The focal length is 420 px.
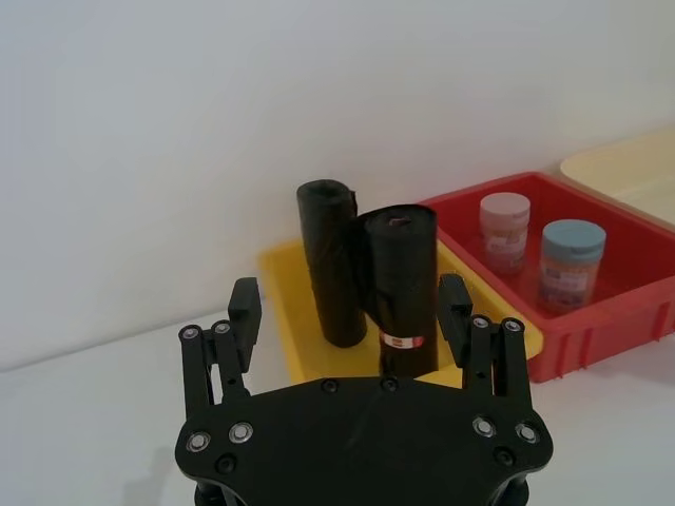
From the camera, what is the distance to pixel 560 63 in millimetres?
493

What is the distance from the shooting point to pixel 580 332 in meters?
0.32

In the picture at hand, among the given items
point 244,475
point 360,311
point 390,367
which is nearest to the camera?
point 244,475

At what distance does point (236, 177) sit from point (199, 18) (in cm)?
14.3

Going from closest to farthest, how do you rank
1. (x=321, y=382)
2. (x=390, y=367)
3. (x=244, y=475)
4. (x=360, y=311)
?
(x=244, y=475) < (x=321, y=382) < (x=390, y=367) < (x=360, y=311)

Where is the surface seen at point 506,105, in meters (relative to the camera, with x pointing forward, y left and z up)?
(0.493, -0.203, 0.178)

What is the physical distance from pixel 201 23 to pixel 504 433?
386mm

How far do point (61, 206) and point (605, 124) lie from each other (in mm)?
655

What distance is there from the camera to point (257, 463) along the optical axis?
0.10 meters

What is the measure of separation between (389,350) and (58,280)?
32.4 centimetres

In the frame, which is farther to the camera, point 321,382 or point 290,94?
point 290,94

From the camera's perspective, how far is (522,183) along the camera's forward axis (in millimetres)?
527

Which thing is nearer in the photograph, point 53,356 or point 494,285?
point 494,285

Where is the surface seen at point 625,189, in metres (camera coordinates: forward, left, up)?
(0.581, -0.410, 0.093)

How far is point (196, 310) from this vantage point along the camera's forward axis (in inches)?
18.54

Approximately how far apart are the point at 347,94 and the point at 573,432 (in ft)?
1.19

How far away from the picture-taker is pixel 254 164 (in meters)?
0.42

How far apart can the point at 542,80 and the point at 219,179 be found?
397mm

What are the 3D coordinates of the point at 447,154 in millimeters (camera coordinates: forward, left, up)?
(493, -132, 119)

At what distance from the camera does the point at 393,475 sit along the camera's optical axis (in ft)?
0.30

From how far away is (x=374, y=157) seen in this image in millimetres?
463

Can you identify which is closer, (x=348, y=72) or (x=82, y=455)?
(x=82, y=455)

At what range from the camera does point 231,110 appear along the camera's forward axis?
39.3cm
